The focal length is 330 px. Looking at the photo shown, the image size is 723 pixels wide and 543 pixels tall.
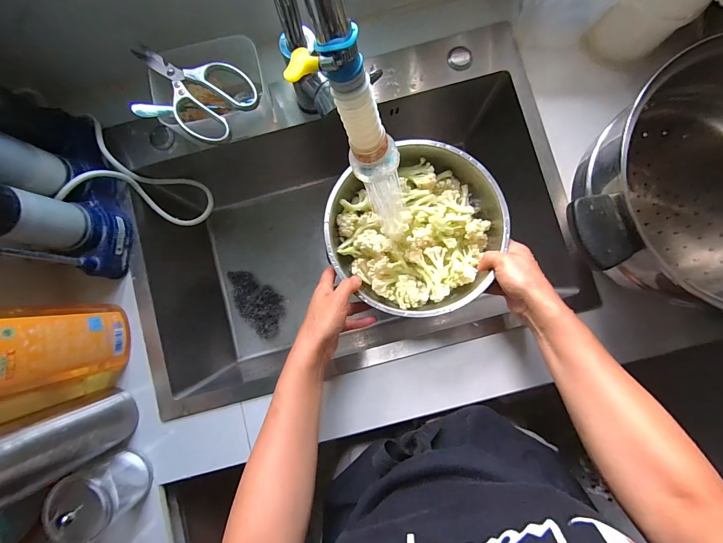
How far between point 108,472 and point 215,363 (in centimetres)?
20.5

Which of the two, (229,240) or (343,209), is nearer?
(343,209)

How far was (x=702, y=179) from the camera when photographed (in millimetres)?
411

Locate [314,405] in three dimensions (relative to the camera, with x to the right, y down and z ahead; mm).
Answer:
(-51, 146, 360)

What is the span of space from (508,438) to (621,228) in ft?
0.91

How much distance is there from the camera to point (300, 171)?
757 millimetres

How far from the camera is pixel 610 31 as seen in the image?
0.46 m

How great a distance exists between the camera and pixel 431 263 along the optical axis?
464 mm

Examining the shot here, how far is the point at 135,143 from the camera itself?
1.685 ft

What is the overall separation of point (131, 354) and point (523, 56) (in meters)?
0.74

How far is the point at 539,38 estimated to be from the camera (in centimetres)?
49.7

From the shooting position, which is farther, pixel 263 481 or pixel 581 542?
pixel 263 481

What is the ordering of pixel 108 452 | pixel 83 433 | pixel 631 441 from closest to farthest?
pixel 631 441
pixel 83 433
pixel 108 452

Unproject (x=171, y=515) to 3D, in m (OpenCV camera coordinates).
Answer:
(-0.279, 0.359, 0.485)

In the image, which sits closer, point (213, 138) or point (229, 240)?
point (213, 138)

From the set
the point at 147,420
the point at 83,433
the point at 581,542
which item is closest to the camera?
the point at 581,542

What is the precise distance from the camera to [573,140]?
0.50m

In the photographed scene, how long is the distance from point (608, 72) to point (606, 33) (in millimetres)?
58

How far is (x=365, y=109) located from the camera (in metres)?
0.24

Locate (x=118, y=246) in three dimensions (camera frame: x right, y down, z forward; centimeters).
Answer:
(-34.7, -3.5, 47.1)

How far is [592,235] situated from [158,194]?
61.6 cm

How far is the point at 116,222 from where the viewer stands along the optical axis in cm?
47.1

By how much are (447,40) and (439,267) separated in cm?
49.4
